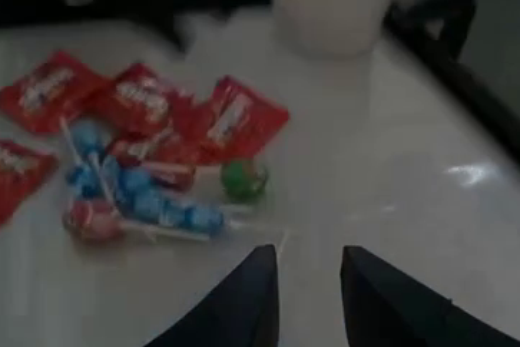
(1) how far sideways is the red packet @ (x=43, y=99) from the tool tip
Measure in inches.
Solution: Left 7.5in.
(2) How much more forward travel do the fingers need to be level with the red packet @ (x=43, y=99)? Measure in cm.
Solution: 27.4cm.
